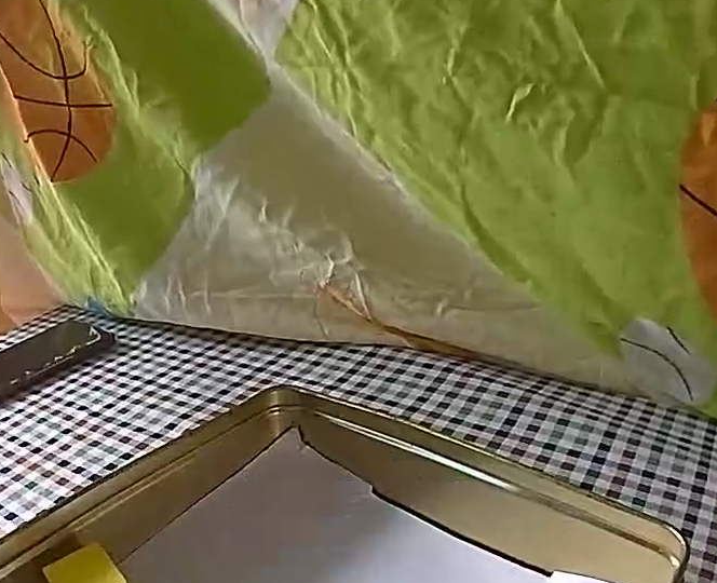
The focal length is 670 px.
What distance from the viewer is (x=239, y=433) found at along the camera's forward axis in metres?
0.286

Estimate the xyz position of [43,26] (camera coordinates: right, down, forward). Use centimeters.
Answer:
(-23.2, -21.7, 44.1)

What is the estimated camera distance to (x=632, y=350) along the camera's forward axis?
35.8 cm

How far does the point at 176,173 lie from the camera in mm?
445

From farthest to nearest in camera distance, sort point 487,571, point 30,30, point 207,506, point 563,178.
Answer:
point 30,30
point 563,178
point 207,506
point 487,571

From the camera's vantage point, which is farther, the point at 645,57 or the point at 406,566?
the point at 645,57

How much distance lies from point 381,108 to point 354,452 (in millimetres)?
194

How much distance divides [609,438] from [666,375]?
0.055m

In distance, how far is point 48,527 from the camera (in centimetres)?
21.1

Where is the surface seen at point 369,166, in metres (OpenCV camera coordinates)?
(0.007, -0.075, 0.394)

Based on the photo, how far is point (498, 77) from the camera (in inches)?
12.88

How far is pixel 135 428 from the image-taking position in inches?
14.39

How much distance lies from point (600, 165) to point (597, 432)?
145mm

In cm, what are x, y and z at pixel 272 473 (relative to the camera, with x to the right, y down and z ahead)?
(-3.9, 8.2, 29.1)

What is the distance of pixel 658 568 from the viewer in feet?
0.655

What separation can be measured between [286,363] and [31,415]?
0.568ft

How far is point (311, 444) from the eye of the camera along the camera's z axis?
0.999 feet

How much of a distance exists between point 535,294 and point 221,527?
220 mm

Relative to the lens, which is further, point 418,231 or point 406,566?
point 418,231

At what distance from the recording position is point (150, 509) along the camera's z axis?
0.250 m

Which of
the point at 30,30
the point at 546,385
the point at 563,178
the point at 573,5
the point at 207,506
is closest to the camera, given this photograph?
the point at 207,506

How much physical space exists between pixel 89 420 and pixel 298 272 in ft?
0.542

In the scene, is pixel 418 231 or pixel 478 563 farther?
pixel 418 231
